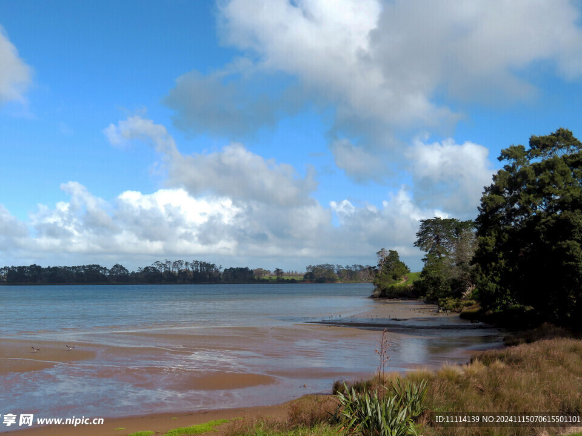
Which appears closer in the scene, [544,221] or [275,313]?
[544,221]

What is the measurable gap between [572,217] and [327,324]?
741 inches

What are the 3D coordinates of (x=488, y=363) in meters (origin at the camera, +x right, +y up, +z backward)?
(6.10, -4.48, -13.36)

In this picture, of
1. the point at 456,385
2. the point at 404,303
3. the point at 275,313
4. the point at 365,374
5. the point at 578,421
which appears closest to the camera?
the point at 578,421

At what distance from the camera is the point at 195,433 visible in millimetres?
8516

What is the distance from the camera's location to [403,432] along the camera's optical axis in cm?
709

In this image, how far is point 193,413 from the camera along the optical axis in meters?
10.6

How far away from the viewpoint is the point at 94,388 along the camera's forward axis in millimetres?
13234

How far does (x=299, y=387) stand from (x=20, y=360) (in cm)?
1233

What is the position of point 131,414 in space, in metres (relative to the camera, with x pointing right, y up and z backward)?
(-3.95, -4.87, -10.62)

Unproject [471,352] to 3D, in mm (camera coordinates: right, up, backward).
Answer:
(8146, -6055, -19513)

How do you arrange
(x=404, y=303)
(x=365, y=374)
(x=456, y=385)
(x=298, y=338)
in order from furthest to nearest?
(x=404, y=303), (x=298, y=338), (x=365, y=374), (x=456, y=385)

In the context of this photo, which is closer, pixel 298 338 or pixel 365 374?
pixel 365 374

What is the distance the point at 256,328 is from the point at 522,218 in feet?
67.8

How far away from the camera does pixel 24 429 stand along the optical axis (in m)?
9.63

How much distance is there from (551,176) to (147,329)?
94.4 feet

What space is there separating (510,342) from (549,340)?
391cm

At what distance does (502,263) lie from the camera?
1128 inches

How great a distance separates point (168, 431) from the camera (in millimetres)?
8876

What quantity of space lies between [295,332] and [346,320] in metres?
8.82

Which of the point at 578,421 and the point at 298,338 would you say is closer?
the point at 578,421

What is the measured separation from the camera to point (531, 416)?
8.17 meters

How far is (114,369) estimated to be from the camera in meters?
16.1
